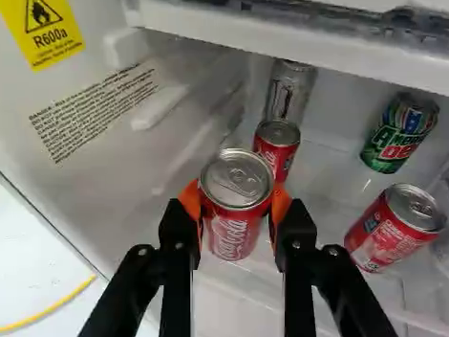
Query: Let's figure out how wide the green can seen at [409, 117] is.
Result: 6.4 cm
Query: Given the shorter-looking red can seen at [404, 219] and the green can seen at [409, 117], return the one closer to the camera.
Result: the shorter-looking red can
